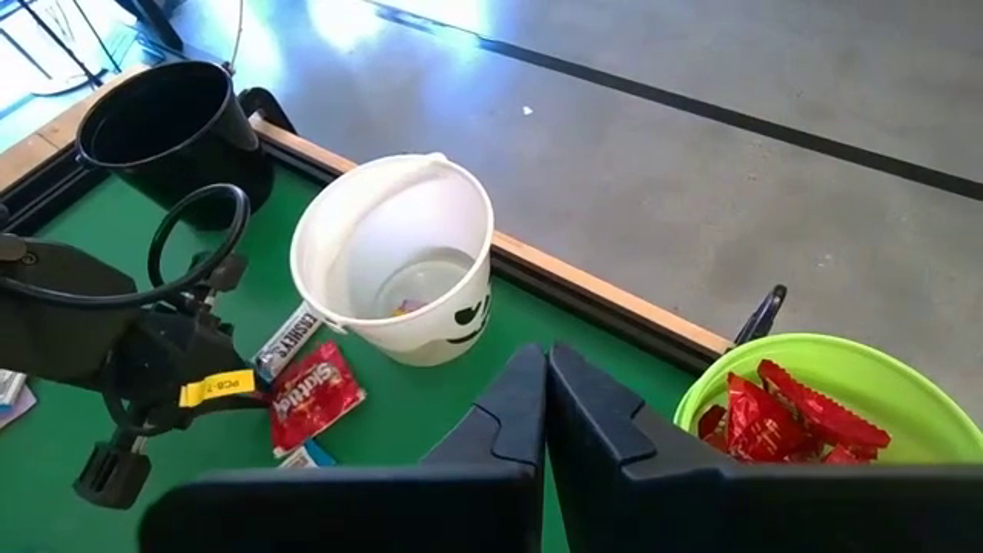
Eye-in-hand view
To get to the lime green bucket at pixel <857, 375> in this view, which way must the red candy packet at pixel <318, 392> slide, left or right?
right
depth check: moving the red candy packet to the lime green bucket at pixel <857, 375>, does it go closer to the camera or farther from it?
closer
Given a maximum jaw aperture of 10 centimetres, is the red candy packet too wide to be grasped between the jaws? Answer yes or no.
no
